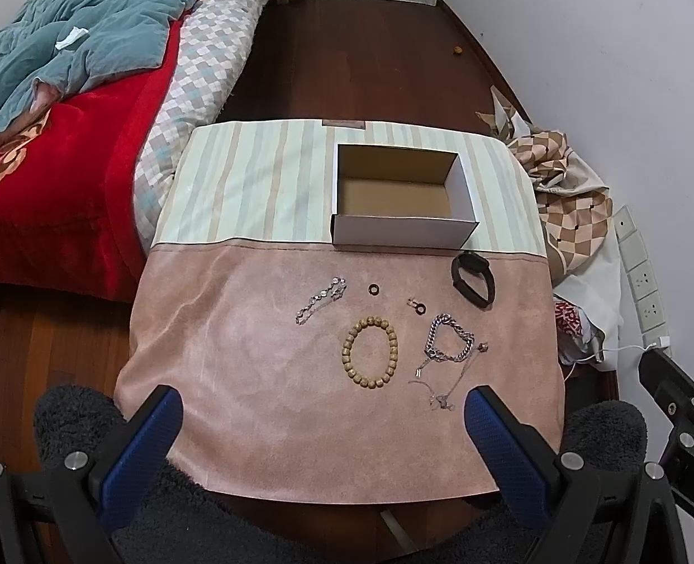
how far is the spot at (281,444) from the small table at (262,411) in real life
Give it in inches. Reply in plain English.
It comes to 1.7 inches.
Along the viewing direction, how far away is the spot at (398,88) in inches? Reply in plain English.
Roughly 50.7 inches from the viewpoint.
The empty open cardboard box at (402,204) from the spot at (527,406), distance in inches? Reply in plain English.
Around 12.8 inches, point to point.
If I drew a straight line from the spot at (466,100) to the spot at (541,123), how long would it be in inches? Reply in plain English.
My estimate is 14.0 inches.
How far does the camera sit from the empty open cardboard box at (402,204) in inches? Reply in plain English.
About 18.8 inches from the camera.
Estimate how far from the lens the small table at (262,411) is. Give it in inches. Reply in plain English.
About 14.0 inches.
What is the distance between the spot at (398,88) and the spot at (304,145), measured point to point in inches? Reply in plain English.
About 40.6 inches, straight-line.
